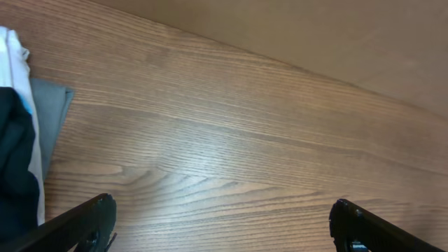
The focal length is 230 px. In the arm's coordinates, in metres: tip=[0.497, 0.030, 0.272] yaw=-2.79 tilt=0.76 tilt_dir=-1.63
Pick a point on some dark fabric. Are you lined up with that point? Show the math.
Dark fabric: at (19, 186)
Going straight down, the gripper lands at: (159, 186)
Gap right in the image ≈ -0.142 m
Gap up in the image ≈ 0.003 m
Image right, in the arm's axes = (cos(yaw), sin(yaw)) = (cos(-2.79), sin(-2.79)) = (-0.939, -0.344)
Image up, in the arm's axes = (-sin(yaw), cos(yaw)) = (0.344, -0.939)
Move = gap right · image right + gap up · image up = -0.142 · (-0.939, -0.344) + 0.003 · (0.344, -0.939) = (0.134, 0.046) m
Target = tip + move = (0.497, 0.030) + (0.134, 0.046) = (0.631, 0.076) m
Distance to move = √(0.134² + 0.046²) = 0.142 m
Lined up (within 0.02 m)? 0.142 ≥ 0.02, so no
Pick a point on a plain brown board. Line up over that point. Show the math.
Plain brown board: at (372, 43)
Going straight down, the gripper lands at: (159, 186)
Gap right in the image ≈ 0.316 m
Gap up in the image ≈ 0.238 m
Image right, in the arm's axes = (cos(yaw), sin(yaw)) = (cos(-2.79), sin(-2.79)) = (-0.939, -0.344)
Image up, in the arm's axes = (-sin(yaw), cos(yaw)) = (0.344, -0.939)
Move = gap right · image right + gap up · image up = 0.316 · (-0.939, -0.344) + 0.238 · (0.344, -0.939) = (-0.215, -0.332) m
Target = tip + move = (0.497, 0.030) + (-0.215, -0.332) = (0.282, -0.302) m
Distance to move = √((-0.215)² + (-0.332)²) = 0.396 m
Lined up before moving (within 0.02 m)? 0.396 ≥ 0.02, so no
